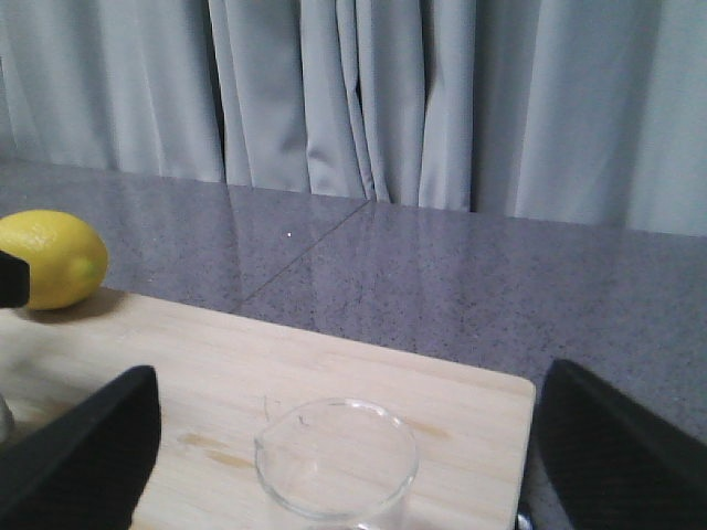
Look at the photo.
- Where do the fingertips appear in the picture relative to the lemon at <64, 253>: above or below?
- below
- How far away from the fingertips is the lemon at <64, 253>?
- 11.2 inches
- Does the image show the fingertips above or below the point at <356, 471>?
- above
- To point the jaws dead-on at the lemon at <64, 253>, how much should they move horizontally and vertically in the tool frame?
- left: 7.0 inches, then down: 1.9 inches
